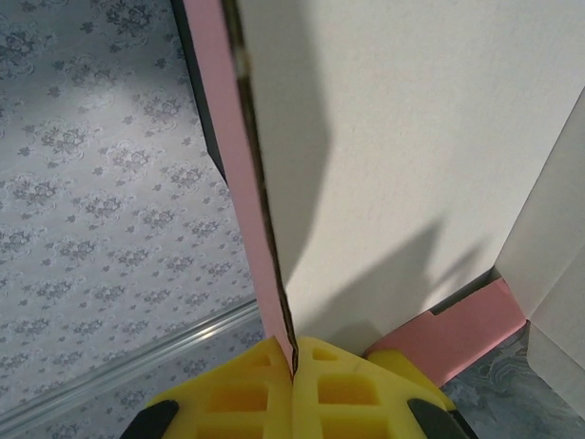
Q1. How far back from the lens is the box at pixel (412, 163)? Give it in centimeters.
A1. The camera is 9.6 cm from the box at pixel (412, 163).

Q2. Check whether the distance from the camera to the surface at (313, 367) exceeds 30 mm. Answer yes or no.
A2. Yes.

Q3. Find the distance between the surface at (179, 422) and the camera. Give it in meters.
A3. About 0.058 m from the camera.

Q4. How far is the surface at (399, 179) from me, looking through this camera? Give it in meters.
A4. Its depth is about 0.097 m.

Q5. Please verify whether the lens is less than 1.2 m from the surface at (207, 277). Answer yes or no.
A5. Yes.

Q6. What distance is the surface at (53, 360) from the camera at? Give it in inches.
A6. The camera is 26.9 in from the surface at (53, 360).

